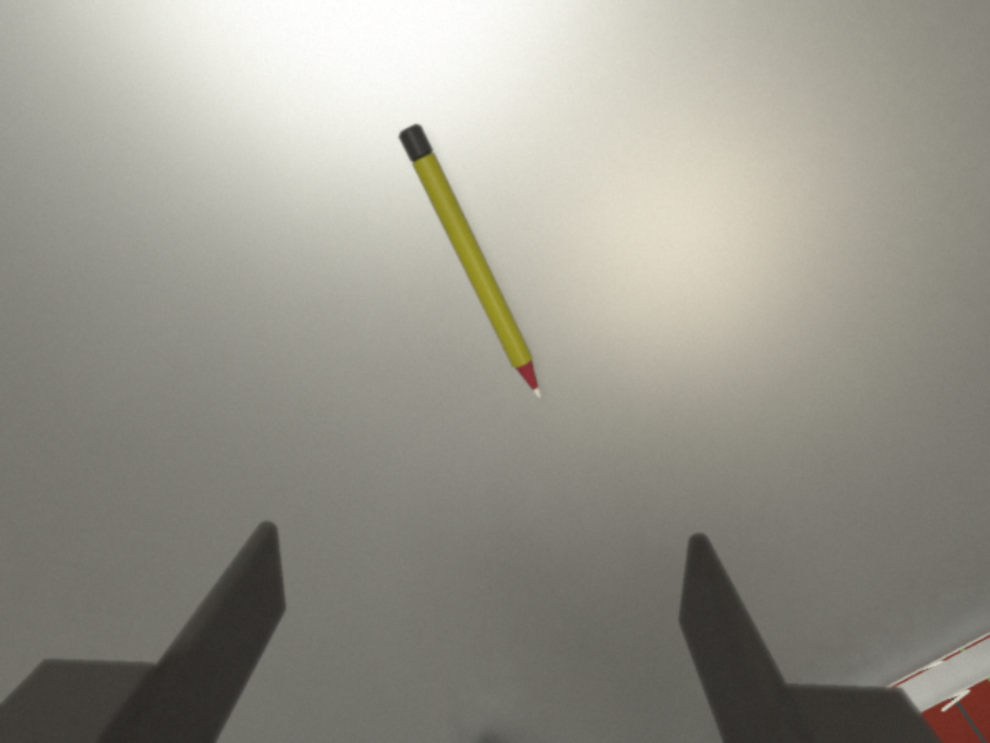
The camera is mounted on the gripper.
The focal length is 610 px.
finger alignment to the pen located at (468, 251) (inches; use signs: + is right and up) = (-0.4, 1.8)
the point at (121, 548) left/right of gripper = left
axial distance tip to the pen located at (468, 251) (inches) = 4.6
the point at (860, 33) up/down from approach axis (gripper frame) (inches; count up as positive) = 4.5
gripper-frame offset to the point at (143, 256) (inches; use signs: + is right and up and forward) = (-5.0, 1.7, 4.8)
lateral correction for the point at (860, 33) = right
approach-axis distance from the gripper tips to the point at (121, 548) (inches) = 4.8
